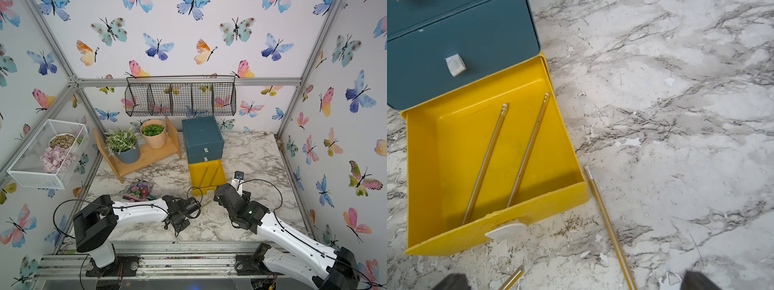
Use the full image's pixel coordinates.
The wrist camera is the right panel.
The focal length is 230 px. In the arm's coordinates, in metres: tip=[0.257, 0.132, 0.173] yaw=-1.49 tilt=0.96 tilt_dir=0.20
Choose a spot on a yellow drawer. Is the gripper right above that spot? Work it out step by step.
Yellow drawer: at (450, 236)
Going straight down, the gripper lands at: (594, 288)
Error right in the picture ≈ -0.131 m
Error up in the picture ≈ 0.040 m
Picture right, in the arm's axes = (cos(yaw), sin(yaw)) = (cos(-1.49), sin(-1.49)) = (0.081, -0.997)
Picture up, in the arm's axes = (-sin(yaw), cos(yaw)) = (0.997, 0.081)
Move = error right × picture right + error up × picture up = -0.131 × (0.081, -0.997) + 0.040 × (0.997, 0.081) = (0.029, 0.134) m
Goal = tip + move = (0.257, 0.132) + (0.029, 0.134) = (0.286, 0.266) m
Length of the move = √(0.029² + 0.134²) = 0.137 m
Lined up (within 0.02 m)? 0.137 ≥ 0.02, so no
